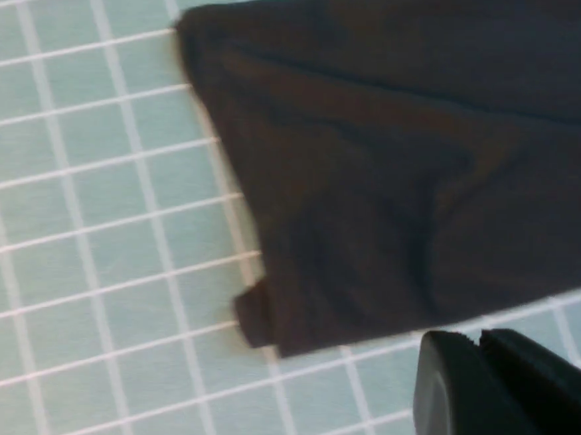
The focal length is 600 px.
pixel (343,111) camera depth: 39.4 centimeters
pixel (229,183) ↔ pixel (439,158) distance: 13.8 centimeters
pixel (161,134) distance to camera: 38.2 centimeters
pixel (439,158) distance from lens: 40.3 centimeters
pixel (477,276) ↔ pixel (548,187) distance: 7.9 centimeters
